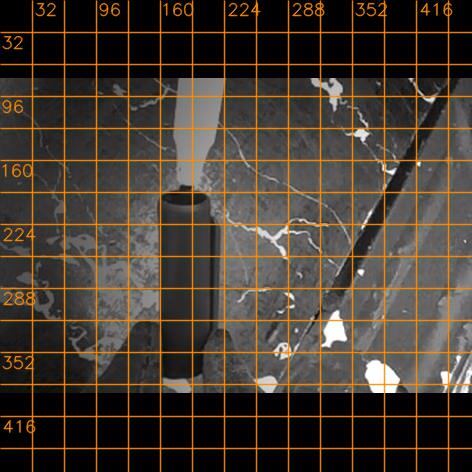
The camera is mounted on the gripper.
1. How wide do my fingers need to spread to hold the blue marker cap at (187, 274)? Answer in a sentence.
A gripper closing on the blue marker cap at (187, 274) needs an opening of about 1.3 cm.
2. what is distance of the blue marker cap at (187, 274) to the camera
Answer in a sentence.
Measured from the camera, the blue marker cap at (187, 274) is 13.1 cm away.
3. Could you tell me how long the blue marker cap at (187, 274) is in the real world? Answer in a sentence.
The actual length of the blue marker cap at (187, 274) is close to 4.1 cm.
